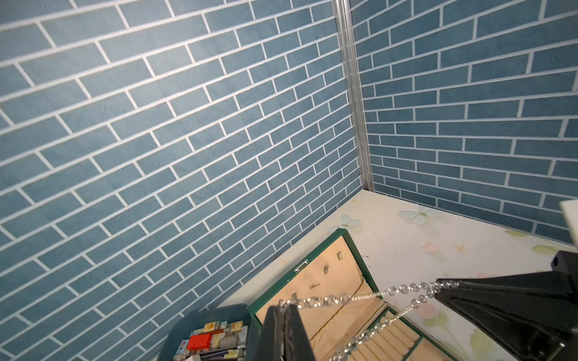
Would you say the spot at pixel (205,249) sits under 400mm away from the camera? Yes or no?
no
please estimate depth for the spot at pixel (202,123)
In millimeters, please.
495mm
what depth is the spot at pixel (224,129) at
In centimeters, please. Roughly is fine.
53cm
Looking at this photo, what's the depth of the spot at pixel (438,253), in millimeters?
523mm
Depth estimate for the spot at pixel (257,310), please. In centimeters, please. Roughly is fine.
34cm
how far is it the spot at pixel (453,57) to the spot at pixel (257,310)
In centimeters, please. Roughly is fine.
66cm
